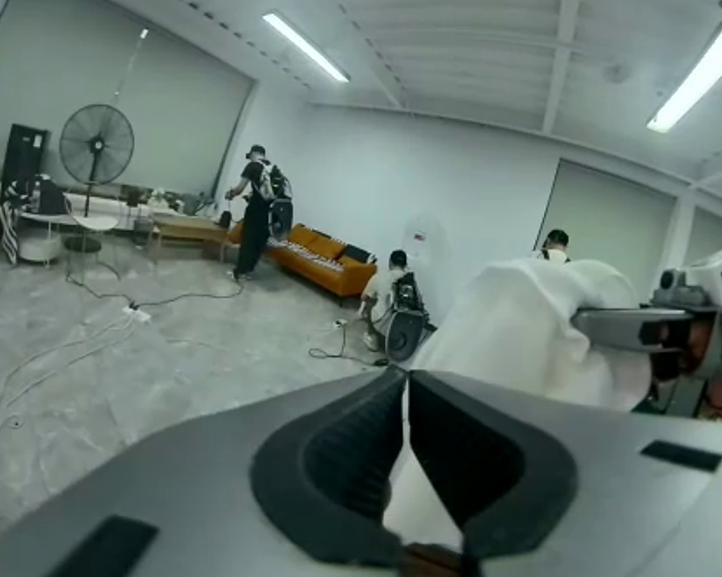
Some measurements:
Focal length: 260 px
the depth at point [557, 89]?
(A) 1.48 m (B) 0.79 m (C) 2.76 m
A
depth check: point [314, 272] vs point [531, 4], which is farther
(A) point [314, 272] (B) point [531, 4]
A
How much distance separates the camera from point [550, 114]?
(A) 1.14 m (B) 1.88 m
B
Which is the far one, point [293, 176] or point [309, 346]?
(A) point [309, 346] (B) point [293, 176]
B
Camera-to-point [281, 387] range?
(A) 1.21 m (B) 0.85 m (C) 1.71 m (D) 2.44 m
C
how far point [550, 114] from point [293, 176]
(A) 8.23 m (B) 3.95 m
B
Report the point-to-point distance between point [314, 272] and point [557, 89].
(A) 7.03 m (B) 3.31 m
B
